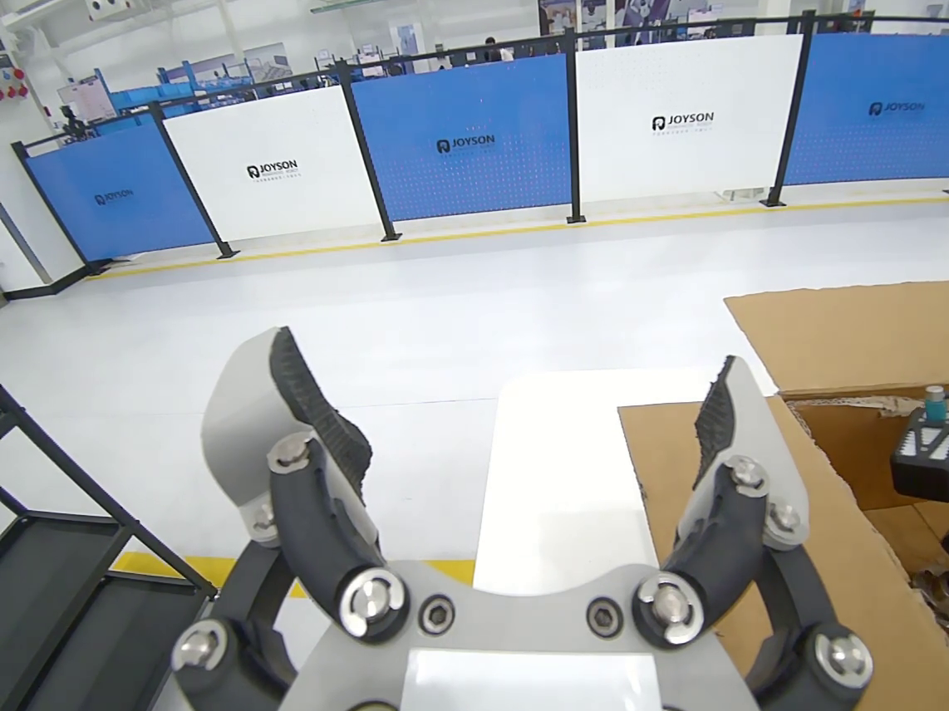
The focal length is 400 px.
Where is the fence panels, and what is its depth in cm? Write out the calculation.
Pixel: (681, 125)
Edges: (578, 121), (788, 114)
Span in the image = sqrt((788 - 578)^2 + (121 - 114)^2) = 210 px
Real span: about 136.8 cm
Distance = focal length * real span / span in the image = 400 * 136.8 / 210 = 260.6 cm
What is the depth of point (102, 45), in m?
7.163
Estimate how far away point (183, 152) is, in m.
2.735
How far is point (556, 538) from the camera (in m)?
0.389
